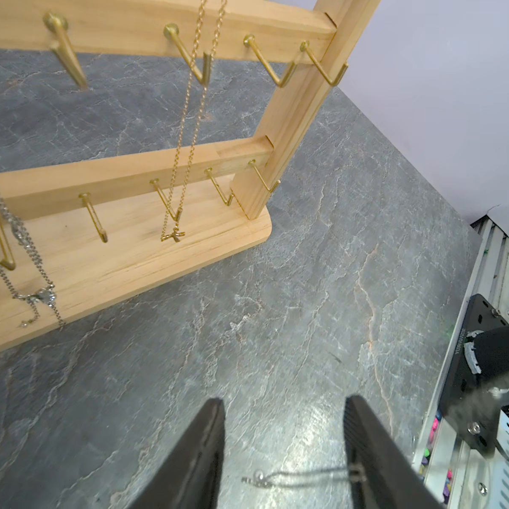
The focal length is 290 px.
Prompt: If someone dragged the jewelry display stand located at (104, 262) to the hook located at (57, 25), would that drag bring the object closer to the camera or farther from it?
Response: Closer.

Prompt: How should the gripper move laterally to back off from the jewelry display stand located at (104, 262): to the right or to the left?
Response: Right.

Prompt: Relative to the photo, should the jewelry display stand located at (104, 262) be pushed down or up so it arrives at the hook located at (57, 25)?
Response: Up.

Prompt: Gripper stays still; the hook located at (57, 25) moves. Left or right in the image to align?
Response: Right.

